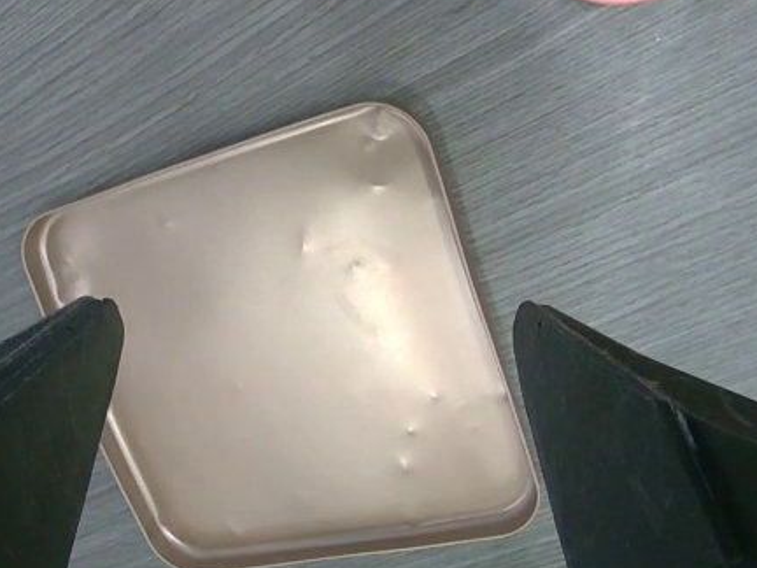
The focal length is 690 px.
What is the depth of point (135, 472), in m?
0.33
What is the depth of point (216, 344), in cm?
30.0
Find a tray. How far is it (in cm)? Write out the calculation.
Pixel: (312, 404)
Endpoints: (211, 155), (339, 553)
Size in the image = √((339 - 211)² + (553 - 155)²) = 418 px
Physical size ≈ 18.8 cm
Distance from the camera = focal length · physical size / size in the image = 690 · 18.8 / 418 = 31.0 cm
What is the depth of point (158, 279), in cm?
29.7
